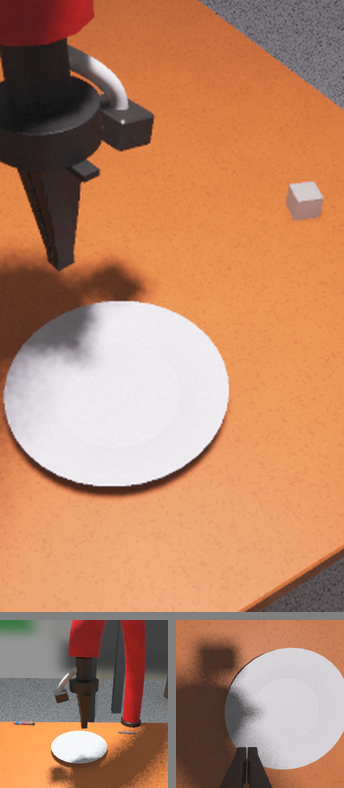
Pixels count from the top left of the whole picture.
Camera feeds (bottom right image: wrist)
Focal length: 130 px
Question: what depth is the plate at 287,707 at
In centimeters, please. Roughly is fine. Spell it out.
Answer: Twenty-one centimetres.

Question: Could you estimate how far the spot at 275,752 is from the camera in centimeters? Roughly is fine. Spell it out.
Answer: Twenty-two centimetres.

Question: Compute the depth of the spot at 206,768 in camera coordinates. In centimeters, please. Roughly is fine. Spell it out.
Answer: Twenty-three centimetres.

Question: What's the z-distance of the spot at 260,758 from the camera in centimeters? Roughly is fine. Spell it out.
Answer: Twenty-two centimetres.

Question: What's the range from the camera to the spot at 178,680 in centimeters? Roughly is fine. Spell it out.
Answer: Nineteen centimetres.

Question: Give me the depth of the spot at 215,737. In centimeters, please. Roughly is fine. Spell it out.
Answer: Twenty-two centimetres.

Question: Along the viewing direction, how far away is the spot at 267,764 in centimeters? Roughly is fine. Spell it out.
Answer: Twenty-two centimetres.

Question: From the camera, how far is the spot at 283,727 in centimeters? Roughly is fine. Spell it out.
Answer: Twenty-two centimetres.

